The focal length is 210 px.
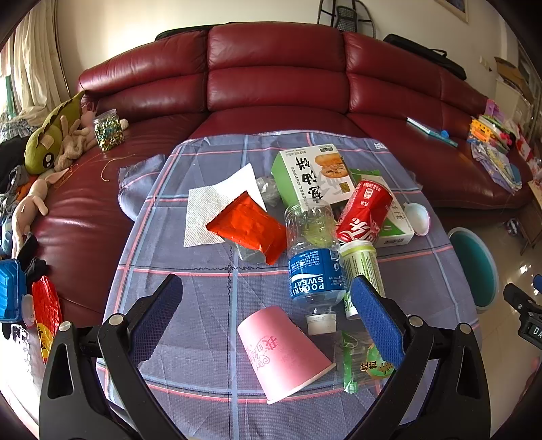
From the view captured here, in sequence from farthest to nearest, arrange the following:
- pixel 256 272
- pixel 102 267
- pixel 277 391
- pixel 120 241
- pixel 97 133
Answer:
pixel 97 133 → pixel 120 241 → pixel 102 267 → pixel 256 272 → pixel 277 391

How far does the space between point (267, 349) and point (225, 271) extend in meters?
0.135

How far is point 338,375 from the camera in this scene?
174 millimetres

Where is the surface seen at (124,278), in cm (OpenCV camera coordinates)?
(-21.4, 8.8, 25.6)

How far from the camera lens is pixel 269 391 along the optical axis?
0.131 m

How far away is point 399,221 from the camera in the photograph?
27.9 centimetres

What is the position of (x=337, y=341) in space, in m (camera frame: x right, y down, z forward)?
(0.085, 0.140, 0.201)

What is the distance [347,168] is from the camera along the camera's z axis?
0.302m

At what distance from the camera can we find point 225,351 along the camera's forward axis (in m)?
0.200

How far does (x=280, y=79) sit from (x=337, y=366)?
106.1cm

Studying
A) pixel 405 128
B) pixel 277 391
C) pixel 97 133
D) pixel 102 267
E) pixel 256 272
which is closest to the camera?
pixel 277 391

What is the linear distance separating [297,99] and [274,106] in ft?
0.397

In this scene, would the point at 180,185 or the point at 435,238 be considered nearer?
the point at 435,238

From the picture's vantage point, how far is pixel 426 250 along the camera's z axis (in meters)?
0.277

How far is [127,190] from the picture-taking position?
0.434 m

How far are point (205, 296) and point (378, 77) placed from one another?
125.6 cm

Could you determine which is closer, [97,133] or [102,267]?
[102,267]

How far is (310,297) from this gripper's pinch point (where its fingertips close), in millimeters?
91

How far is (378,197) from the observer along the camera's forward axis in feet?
0.791

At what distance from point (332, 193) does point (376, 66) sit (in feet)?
3.476

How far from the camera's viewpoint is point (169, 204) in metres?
0.360

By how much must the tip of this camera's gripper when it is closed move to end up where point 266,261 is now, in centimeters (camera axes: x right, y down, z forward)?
(0.3, 1.8, 13.2)

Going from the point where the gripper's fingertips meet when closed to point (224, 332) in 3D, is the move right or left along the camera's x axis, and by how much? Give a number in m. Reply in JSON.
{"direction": "left", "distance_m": 0.047}

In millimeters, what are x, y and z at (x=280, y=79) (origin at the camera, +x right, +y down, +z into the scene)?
(76, -678, 832)

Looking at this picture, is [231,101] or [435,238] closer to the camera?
[435,238]

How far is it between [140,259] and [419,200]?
543 mm

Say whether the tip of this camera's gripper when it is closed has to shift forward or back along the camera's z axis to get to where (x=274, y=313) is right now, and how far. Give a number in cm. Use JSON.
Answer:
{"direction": "forward", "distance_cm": 5.5}
